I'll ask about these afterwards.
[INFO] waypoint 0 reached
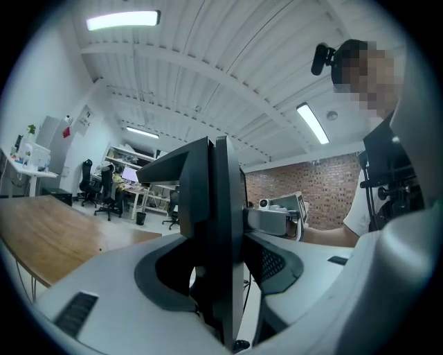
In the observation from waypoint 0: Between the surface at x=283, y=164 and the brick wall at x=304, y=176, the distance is 0.83 metres.
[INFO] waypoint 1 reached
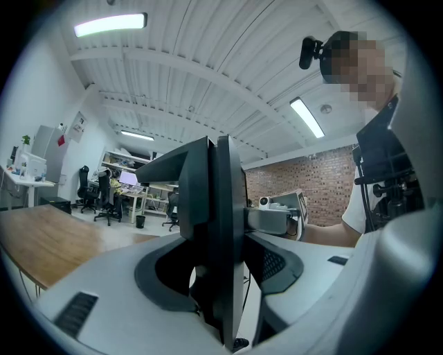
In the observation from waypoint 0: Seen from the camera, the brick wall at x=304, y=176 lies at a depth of 2.29 metres.
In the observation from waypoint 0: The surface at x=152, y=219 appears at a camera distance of 2.51 metres.
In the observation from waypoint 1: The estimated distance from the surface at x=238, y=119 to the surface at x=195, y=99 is 1.01 metres.
